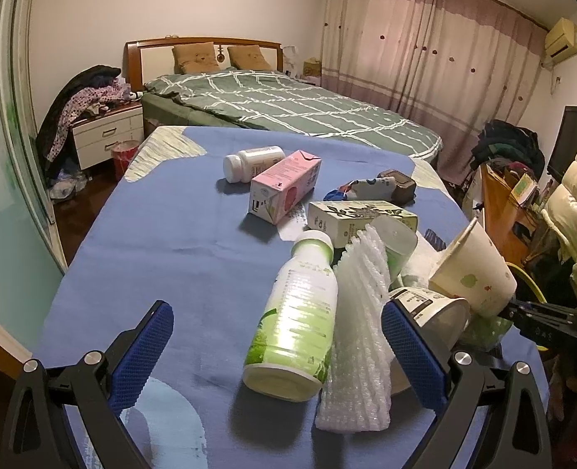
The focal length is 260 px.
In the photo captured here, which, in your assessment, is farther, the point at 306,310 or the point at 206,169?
the point at 206,169

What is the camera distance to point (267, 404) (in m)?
0.156

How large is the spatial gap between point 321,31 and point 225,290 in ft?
12.834

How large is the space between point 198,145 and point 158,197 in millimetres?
165

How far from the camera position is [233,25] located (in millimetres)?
2019

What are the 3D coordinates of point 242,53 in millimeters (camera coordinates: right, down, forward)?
(-459, -1934, 2201)

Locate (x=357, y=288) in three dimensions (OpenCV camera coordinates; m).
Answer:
(0.049, 0.037, 0.172)

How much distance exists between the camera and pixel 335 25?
8.536ft

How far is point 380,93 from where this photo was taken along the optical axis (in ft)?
9.039

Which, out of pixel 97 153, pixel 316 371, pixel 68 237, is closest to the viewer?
pixel 316 371

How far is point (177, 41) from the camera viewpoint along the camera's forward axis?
66.97 inches

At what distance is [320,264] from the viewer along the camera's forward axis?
203 millimetres

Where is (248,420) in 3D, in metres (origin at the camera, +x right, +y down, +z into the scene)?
(-0.026, 0.131, 0.144)

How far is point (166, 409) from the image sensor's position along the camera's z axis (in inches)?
5.33

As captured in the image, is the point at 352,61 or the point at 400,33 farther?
the point at 352,61

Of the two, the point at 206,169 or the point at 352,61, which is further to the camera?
the point at 352,61

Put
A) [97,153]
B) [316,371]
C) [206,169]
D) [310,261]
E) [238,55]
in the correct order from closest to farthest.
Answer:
[316,371] < [310,261] < [206,169] < [97,153] < [238,55]

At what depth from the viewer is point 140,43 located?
57.01 inches

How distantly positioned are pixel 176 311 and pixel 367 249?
0.166 m

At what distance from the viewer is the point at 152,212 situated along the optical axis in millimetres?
288

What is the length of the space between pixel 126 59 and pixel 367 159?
7.399 feet

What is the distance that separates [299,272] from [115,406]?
0.155 m

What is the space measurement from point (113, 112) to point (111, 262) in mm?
1844
